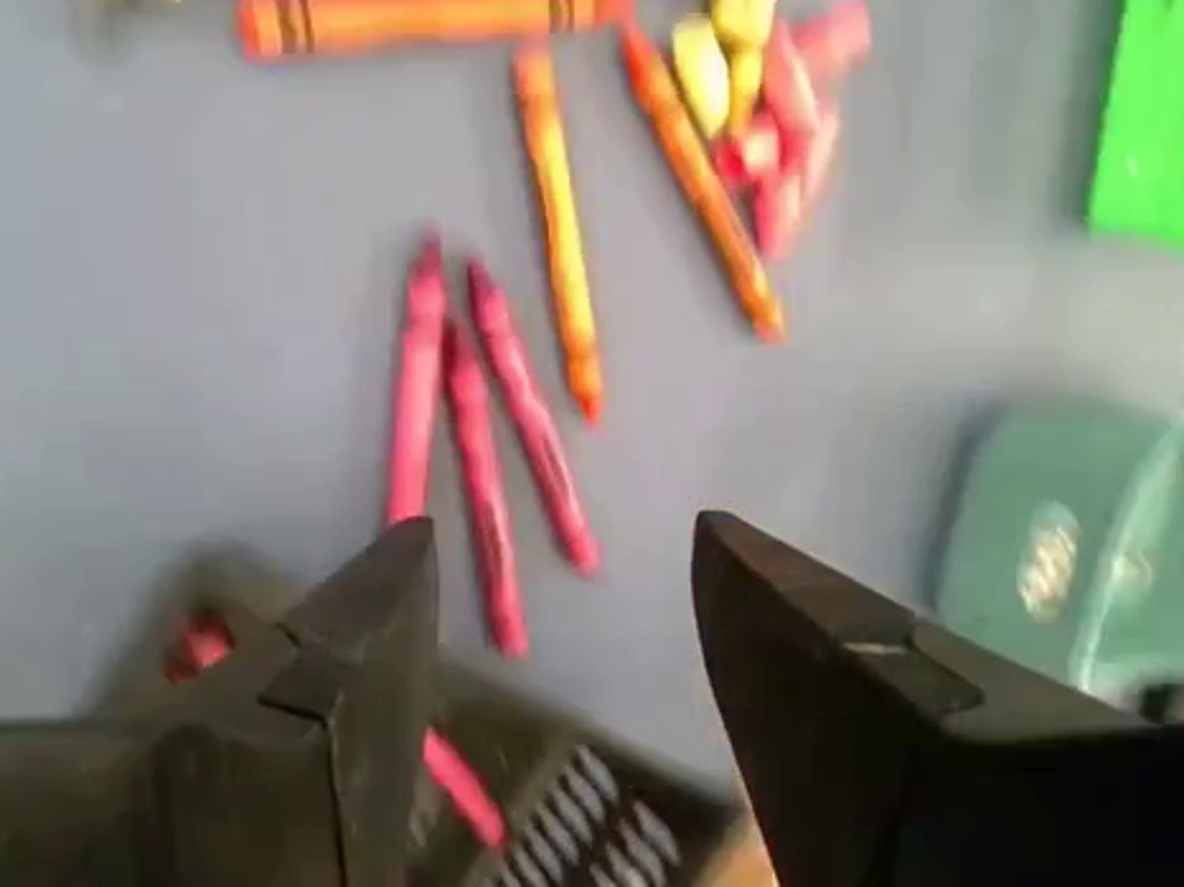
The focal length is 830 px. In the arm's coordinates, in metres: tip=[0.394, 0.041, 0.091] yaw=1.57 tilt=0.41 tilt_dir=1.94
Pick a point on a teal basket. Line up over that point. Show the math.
Teal basket: pixel (1093, 621)
Where the gripper would land: (377, 425)
Gap right in the picture ≈ 0.204 m
Gap up in the picture ≈ -0.066 m
Picture right, in the arm's axes = (cos(yaw), sin(yaw)) = (cos(1.57), sin(1.57)) = (0.001, 1.000)
Picture up, in the arm's axes = (-sin(yaw), cos(yaw)) = (-1.000, 0.001)
Move = gap right × picture right + gap up × picture up = 0.204 × (0.001, 1.000) + (-0.066) × (-1.000, 0.001) = (0.066, 0.204) m
Target = tip + move = (0.394, 0.041) + (0.066, 0.204) = (0.460, 0.245) m
Distance to move = √(0.066² + 0.204²) = 0.214 m
Lined up to begin with (within 0.02 m)? 0.214 ≥ 0.02, so no
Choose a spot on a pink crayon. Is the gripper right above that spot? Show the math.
Pink crayon: pixel (491, 311)
Where the gripper would land: (377, 425)
Gap right in the picture ≈ 0.026 m
Gap up in the picture ≈ 0.027 m
Picture right, in the arm's axes = (cos(yaw), sin(yaw)) = (cos(1.57), sin(1.57)) = (0.001, 1.000)
Picture up, in the arm's axes = (-sin(yaw), cos(yaw)) = (-1.000, 0.001)
Move = gap right × picture right + gap up × picture up = 0.026 × (0.001, 1.000) + 0.027 × (-1.000, 0.001) = (-0.027, 0.026) m
Target = tip + move = (0.394, 0.041) + (-0.027, 0.026) = (0.367, 0.067) m
Distance to move = √((-0.027)² + 0.026²) = 0.037 m
Lined up (within 0.02 m)? 0.037 ≥ 0.02, so no
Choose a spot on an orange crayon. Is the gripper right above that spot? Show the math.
Orange crayon: pixel (649, 72)
Where the gripper would land: (377, 425)
Gap right in the picture ≈ 0.066 m
Gap up in the picture ≈ 0.083 m
Picture right, in the arm's axes = (cos(yaw), sin(yaw)) = (cos(1.57), sin(1.57)) = (0.001, 1.000)
Picture up, in the arm's axes = (-sin(yaw), cos(yaw)) = (-1.000, 0.001)
Move = gap right × picture right + gap up × picture up = 0.066 × (0.001, 1.000) + 0.083 × (-1.000, 0.001) = (-0.083, 0.066) m
Target = tip + move = (0.394, 0.041) + (-0.083, 0.066) = (0.311, 0.107) m
Distance to move = √((-0.083)² + 0.066²) = 0.106 m
Lined up (within 0.02 m)? 0.106 ≥ 0.02, so no
